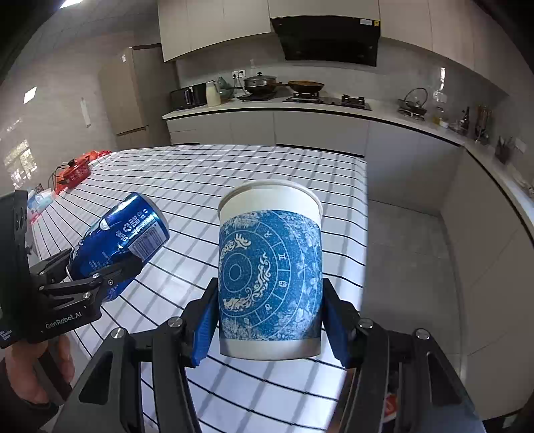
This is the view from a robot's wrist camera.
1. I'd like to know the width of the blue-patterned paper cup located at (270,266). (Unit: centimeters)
Roughly 5.3 cm
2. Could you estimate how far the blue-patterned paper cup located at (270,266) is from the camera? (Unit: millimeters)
Roughly 90 mm
